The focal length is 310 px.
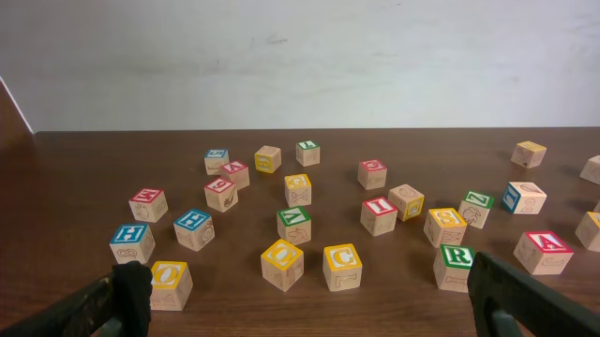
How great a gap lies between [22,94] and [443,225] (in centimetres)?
79.4

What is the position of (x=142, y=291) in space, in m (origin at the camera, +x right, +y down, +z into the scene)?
(-0.048, 0.037, 0.092)

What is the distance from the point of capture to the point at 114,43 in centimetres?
55.5

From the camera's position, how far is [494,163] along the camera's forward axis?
506 millimetres

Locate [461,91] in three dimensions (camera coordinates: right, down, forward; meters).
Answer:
(0.319, -0.155, 0.598)

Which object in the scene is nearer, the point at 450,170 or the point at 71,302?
the point at 71,302

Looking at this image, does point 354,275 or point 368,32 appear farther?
point 368,32

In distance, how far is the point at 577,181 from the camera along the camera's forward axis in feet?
1.50

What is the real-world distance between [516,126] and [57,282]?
0.80 meters

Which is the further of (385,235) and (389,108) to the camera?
(389,108)

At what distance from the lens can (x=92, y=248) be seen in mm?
343

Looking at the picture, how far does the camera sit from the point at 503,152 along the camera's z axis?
1.783 ft

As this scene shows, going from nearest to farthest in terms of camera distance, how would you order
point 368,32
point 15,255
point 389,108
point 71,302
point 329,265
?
point 71,302 < point 329,265 < point 15,255 < point 368,32 < point 389,108

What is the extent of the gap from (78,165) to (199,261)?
0.35 meters

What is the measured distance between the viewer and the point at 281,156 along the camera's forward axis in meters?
0.53

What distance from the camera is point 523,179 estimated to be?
1.516 feet

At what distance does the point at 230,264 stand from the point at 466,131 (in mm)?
545

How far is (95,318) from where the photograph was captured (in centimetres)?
7.4

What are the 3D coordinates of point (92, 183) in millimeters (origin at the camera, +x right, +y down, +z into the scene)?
(-318, 22, 462)

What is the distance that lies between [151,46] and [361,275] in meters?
0.54

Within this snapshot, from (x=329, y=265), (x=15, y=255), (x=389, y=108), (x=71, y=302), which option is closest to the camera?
(x=71, y=302)

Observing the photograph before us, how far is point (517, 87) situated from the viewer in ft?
1.95

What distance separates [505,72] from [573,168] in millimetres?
212
